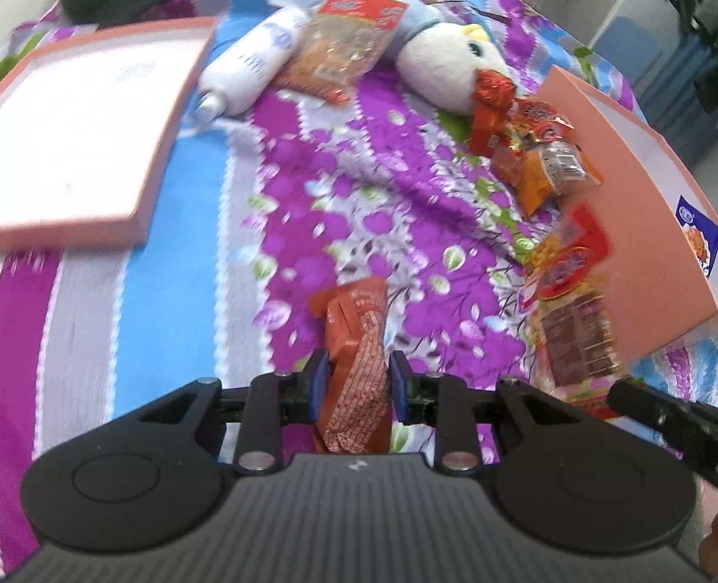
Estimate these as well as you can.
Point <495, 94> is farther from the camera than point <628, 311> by 57 mm.
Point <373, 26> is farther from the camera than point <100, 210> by 97 mm.
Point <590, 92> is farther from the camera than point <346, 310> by 177 mm.
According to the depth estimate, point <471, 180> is 314 mm from the camera.
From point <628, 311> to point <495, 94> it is 258 mm.
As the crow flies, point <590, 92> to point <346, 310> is 469 mm.
